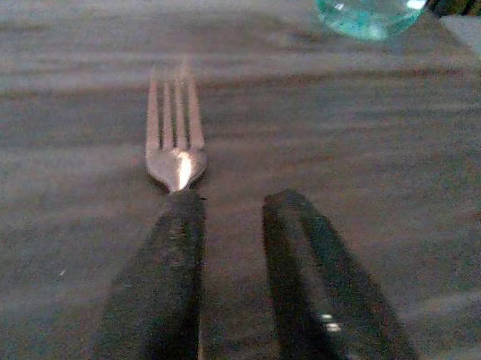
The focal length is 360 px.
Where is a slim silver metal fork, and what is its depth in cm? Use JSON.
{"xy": [176, 157], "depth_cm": 13.2}
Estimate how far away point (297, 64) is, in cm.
18.6
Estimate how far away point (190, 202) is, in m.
0.092
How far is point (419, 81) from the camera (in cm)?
18.3
